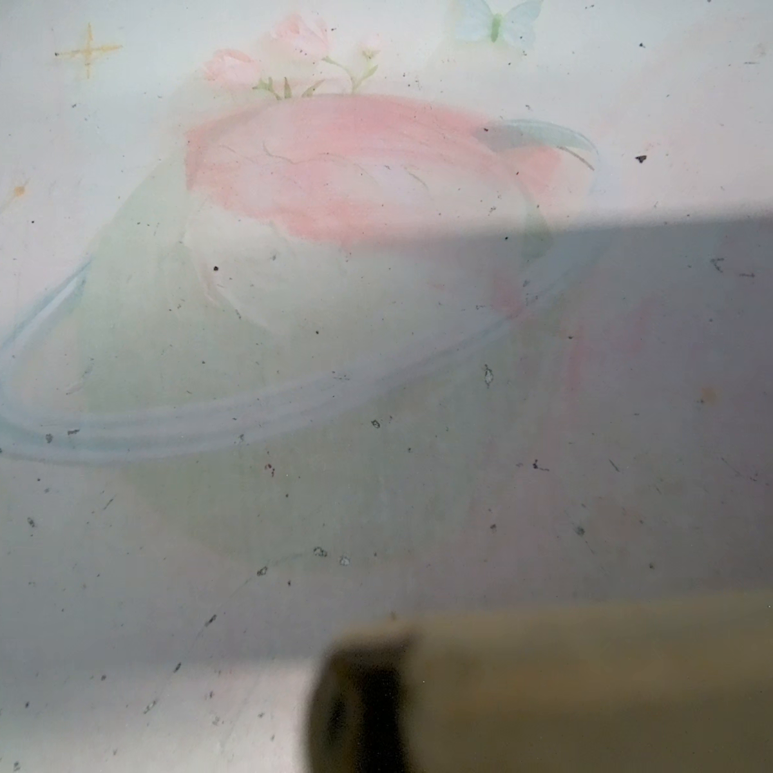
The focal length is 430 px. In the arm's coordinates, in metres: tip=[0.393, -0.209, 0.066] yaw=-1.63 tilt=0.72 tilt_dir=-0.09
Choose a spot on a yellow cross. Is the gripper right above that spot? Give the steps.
Yellow cross: pixel (90, 52)
Going straight down, the gripper lands at: (367, 625)
Gap right in the image ~ -0.135 m
Gap up in the image ~ 0.241 m
Image right, in the arm's axes = (cos(yaw), sin(yaw)) = (cos(-1.63), sin(-1.63)) = (-0.059, -0.998)
Image up, in the arm's axes = (-sin(yaw), cos(yaw)) = (0.998, -0.059)
Move = gap right * image right + gap up * image up = -0.135 * (-0.059, -0.998) + 0.241 * (0.998, -0.059) = (0.248, 0.121) m
New position = tip + move = (0.393, -0.209) + (0.248, 0.121) = (0.641, -0.088) m
Length of the move = sqrt(0.248**2 + 0.121**2) = 0.276 m
Lined up (within 0.02 m)? 0.276 >= 0.02, so no
